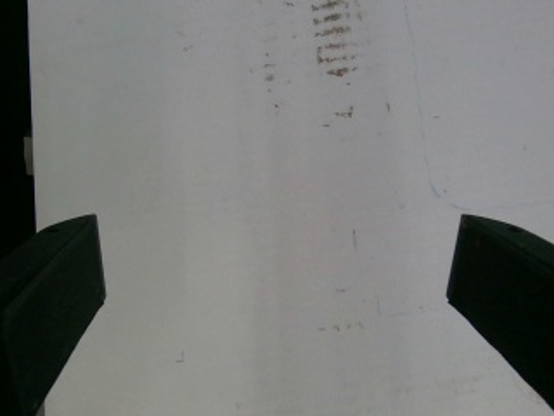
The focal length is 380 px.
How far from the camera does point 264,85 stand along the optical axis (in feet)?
0.96

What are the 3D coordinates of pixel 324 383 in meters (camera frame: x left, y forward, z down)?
(-0.034, 0.282, 0.130)

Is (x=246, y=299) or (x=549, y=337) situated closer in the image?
(x=549, y=337)

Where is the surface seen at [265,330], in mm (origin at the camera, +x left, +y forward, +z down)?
(9, 280, 91)

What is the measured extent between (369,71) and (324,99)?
0.04 meters

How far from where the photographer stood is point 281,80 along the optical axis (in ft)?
0.97

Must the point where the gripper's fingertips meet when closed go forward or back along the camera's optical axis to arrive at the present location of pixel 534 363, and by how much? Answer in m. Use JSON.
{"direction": "back", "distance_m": 0.037}

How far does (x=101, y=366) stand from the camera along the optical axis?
10.38 inches

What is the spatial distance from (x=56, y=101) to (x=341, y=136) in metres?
0.22

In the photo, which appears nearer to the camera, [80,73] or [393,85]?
[80,73]

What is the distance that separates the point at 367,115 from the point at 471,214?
0.363ft

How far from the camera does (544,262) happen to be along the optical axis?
74mm

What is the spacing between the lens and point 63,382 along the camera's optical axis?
10.23 inches

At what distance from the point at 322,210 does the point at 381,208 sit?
0.04 metres

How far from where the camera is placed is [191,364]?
0.27m

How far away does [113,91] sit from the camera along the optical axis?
279 millimetres

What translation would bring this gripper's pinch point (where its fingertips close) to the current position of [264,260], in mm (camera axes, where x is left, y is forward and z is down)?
(8, 171, 33)

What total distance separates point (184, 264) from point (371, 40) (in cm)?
22.8

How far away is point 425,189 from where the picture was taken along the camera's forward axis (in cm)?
30.2

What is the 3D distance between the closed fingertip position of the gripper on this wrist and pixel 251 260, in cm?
17.4

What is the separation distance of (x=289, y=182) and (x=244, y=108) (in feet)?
0.22

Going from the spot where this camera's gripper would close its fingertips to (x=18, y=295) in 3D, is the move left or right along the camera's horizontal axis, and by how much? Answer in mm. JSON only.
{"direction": "left", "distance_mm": 43}

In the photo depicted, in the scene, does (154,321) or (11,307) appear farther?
(154,321)

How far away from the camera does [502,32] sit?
319 mm

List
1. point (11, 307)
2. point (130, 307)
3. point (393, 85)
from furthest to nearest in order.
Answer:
point (393, 85)
point (130, 307)
point (11, 307)

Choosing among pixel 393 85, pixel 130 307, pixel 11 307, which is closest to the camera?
pixel 11 307

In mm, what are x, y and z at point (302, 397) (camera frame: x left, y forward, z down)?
(-18, 279, 140)
